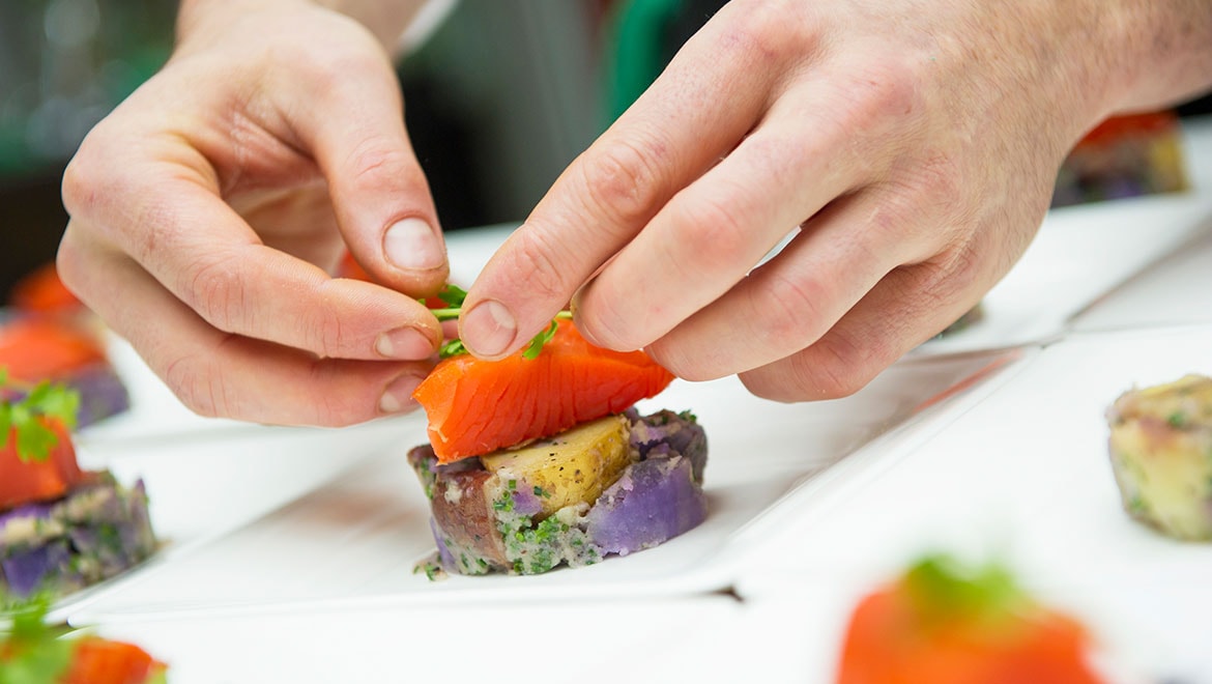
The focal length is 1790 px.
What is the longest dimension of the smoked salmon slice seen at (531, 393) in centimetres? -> 5.6 cm
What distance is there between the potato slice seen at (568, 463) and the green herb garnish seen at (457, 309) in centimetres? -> 5.2 cm
